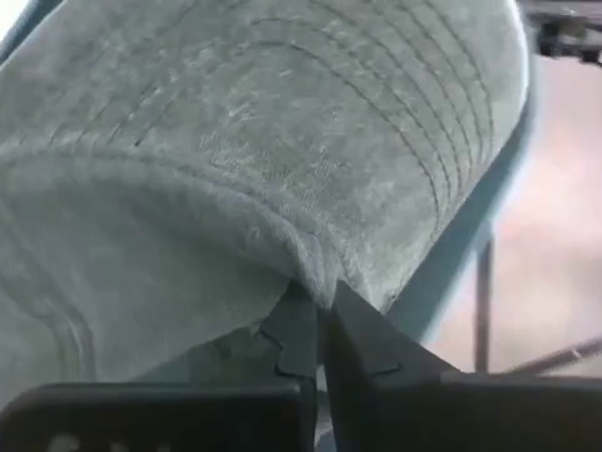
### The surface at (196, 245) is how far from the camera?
Close to 106mm.

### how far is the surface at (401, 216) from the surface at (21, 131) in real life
approx 110mm

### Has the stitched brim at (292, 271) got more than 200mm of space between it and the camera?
No

